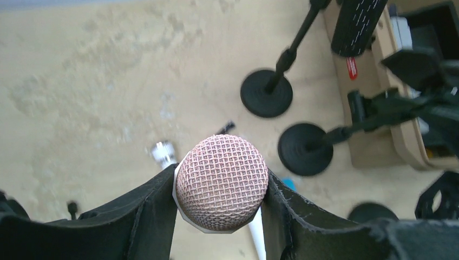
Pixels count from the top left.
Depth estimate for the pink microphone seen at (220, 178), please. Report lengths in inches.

4 in

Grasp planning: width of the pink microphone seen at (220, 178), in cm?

4 cm

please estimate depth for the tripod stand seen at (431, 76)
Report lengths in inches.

7 in

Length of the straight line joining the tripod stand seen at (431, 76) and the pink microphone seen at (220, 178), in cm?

19 cm

